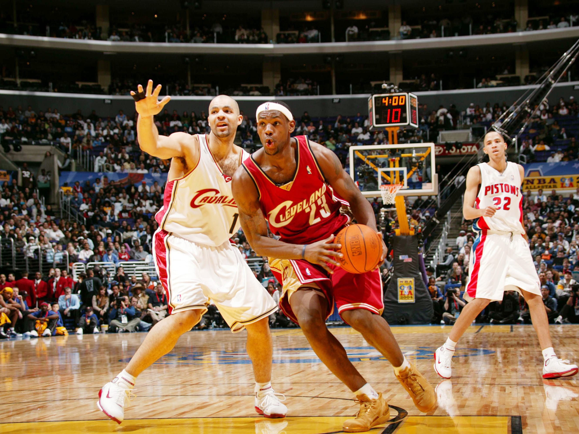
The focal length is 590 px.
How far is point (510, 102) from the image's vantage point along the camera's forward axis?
28478 mm

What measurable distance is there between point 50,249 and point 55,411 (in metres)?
14.1

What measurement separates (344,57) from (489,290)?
26.9 meters

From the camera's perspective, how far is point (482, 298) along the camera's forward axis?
220 inches

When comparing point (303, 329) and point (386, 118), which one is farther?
point (386, 118)

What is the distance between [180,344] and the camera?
10.2 m

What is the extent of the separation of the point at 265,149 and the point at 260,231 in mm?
516

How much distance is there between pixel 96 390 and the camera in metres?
5.19

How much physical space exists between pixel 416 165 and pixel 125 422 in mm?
11664

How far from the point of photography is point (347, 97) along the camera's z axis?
99.9 ft

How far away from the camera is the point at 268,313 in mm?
4172

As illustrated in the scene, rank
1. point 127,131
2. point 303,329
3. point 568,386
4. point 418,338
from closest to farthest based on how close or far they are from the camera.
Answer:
point 303,329, point 568,386, point 418,338, point 127,131

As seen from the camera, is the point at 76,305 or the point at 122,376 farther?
the point at 76,305

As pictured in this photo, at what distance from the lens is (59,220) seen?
21843mm

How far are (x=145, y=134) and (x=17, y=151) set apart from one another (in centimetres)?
2326

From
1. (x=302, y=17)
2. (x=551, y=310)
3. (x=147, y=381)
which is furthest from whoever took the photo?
(x=302, y=17)

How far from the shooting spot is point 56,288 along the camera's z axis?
14.7 metres

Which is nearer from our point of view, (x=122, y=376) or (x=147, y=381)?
(x=122, y=376)

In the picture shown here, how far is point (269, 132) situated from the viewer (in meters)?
3.63

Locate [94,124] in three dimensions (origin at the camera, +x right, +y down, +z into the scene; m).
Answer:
(-9.24, -4.36, 27.78)

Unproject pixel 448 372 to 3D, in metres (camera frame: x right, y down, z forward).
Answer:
(1.39, 1.36, 5.12)

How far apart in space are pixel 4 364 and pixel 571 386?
22.2ft

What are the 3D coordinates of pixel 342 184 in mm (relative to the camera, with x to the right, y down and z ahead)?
(336, -207, 3725)
